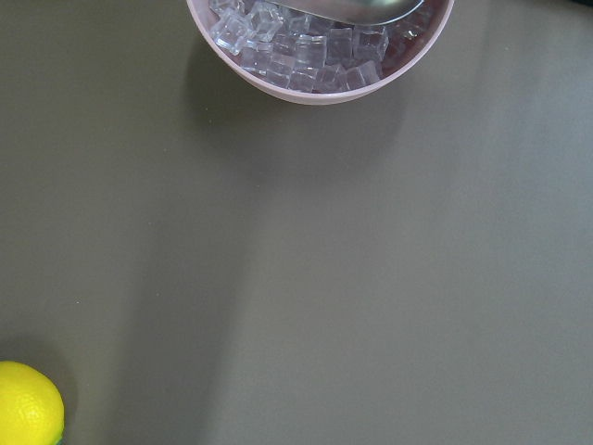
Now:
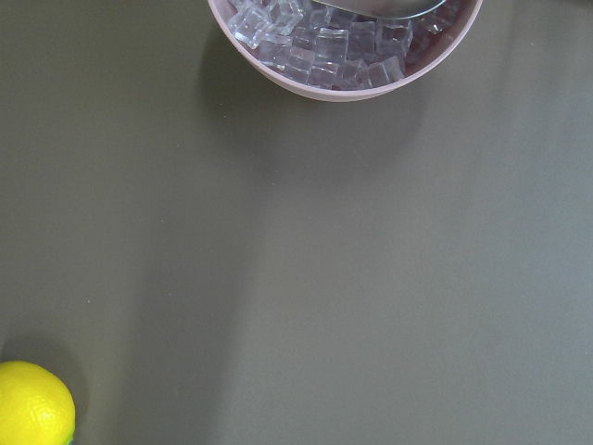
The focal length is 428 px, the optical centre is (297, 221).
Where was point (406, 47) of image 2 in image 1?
[382, 52]
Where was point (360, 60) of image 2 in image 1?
[339, 65]
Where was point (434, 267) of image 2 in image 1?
[415, 265]
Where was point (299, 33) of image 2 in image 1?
[280, 40]
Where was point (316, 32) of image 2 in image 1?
[295, 39]
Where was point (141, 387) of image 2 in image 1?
[129, 386]
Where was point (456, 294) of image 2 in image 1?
[437, 291]
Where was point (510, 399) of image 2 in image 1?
[492, 393]
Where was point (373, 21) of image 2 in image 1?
[351, 28]
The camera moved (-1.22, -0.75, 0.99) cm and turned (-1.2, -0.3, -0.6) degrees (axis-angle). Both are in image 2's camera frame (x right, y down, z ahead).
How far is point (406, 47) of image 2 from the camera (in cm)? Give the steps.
Same point in image 1: (382, 52)
Lens distortion: small
Without the rotation = (382, 52) rotated by (1.2, 0.3, 0.6) degrees = (387, 42)
Parallax in x = 387 - 406 = -19 px
Pixels from centre = 387 - 297 = 90 px
Depth = (focal length * move right - pixels from centre * move ahead) / parallax = (428 * (-1.22) - 90 * 0.99) / (-19) = (-522.16 - 89.1) / (-19) = -611.26 / (-19) = 32.2 cm
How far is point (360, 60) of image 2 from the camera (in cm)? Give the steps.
Same point in image 1: (339, 65)
Lens distortion: small
Without the rotation = (339, 65) rotated by (1.2, 0.3, 0.6) degrees = (343, 55)
Parallax in x = 343 - 360 = -17 px
Pixels from centre = 343 - 297 = 46 px
Depth = (focal length * move right - pixels from centre * move ahead) / parallax = (428 * (-1.22) - 46 * 0.99) / (-17) = (-522.16 - 45.54) / (-17) = -567.7 / (-17) = 33.4 cm
